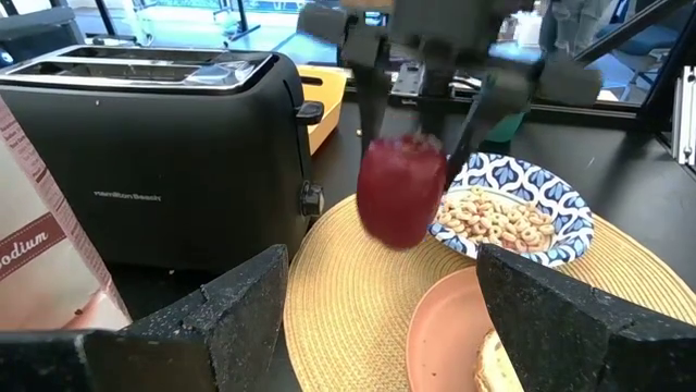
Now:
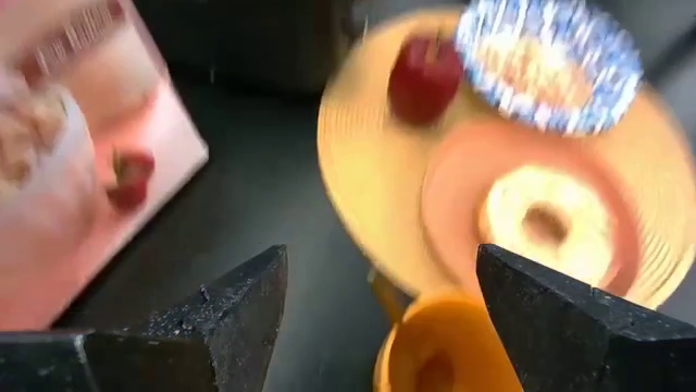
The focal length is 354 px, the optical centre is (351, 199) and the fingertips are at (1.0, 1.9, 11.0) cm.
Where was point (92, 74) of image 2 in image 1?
[13, 295]
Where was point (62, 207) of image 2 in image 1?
out of view
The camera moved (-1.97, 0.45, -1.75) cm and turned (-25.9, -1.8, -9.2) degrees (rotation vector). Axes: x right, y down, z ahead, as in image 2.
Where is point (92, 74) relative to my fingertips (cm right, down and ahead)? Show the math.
In image 1: (13, 295)
Lens distortion: small
Without the rotation = (13, 295) rotated by (25.9, 1.8, 9.2) degrees = (31, 78)
Disparity in x = 31 − 92 = -61 px
Pixels from centre = 31 − 351 = -320 px
Depth = (focal length × move right − pixels from centre × move ahead) ÷ disparity = (354 × (-1.97) − (-320) × (-1.75)) ÷ (-61) = (-697.38 − 560) ÷ (-61) = -1257.38 ÷ (-61) = 20.6 cm
Right of the camera ≈ -15.2 cm
Down from the camera ≈ -7.4 cm
From the fingertips = (right, down, depth) − fingertips = (-15.2, -7.4, 20.6) − (1.0, 1.9, 11.0) = (-16.2, -9.3, 9.6) cm
Would closing now pinch that exact spot? no
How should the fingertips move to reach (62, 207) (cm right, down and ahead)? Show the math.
In image 1: out of view, so can't triangulate
Depth by eye ≈ 21.5 cm
Right of the camera ≈ -17.8 cm
Down from the camera ≈ 0.5 cm
From the fingertips = (right, down, depth) − fingertips = (-17.8, 0.5, 21.5) − (1.0, 1.9, 11.0) = (-18.8, -1.4, 10.5) cm
Would closing now pinch that exact spot? no
